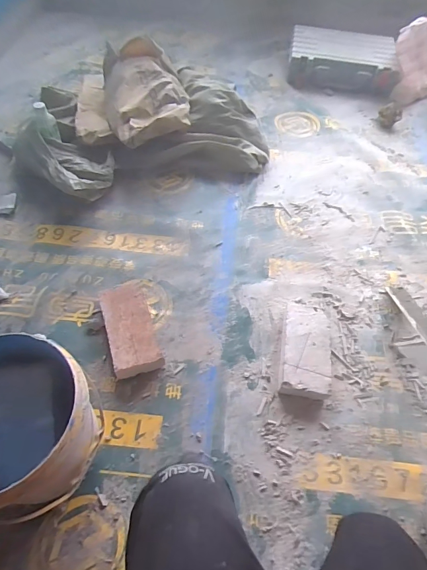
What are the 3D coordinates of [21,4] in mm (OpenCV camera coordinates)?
(-775, -1130, 1510)

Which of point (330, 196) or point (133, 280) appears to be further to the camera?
point (330, 196)

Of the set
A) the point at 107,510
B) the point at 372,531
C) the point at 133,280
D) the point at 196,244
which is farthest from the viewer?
the point at 196,244

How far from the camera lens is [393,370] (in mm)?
854

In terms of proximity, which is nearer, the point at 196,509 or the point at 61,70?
the point at 196,509

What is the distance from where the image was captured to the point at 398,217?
3.664 ft

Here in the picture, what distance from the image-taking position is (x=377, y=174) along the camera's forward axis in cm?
123.3

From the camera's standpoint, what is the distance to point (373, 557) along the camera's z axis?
538mm

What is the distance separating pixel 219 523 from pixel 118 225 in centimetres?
80.6

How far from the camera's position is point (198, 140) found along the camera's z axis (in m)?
1.182

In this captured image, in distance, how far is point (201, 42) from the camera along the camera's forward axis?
168.1 cm

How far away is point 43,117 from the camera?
41.44 inches

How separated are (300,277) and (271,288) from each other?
8.3cm

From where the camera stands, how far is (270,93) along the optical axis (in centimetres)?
147.3

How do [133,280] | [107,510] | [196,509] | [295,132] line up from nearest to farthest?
[196,509] < [107,510] < [133,280] < [295,132]

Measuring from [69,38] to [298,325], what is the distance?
5.138 ft

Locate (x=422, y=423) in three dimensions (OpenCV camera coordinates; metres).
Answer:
(0.446, 0.295, 0.797)

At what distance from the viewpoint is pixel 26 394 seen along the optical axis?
0.620 metres

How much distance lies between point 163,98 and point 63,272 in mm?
611

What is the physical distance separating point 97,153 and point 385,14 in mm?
1603

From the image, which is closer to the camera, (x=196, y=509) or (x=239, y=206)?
(x=196, y=509)

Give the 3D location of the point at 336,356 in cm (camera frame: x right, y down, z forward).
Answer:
(28.7, 16.5, 87.1)

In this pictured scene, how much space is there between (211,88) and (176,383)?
0.937m
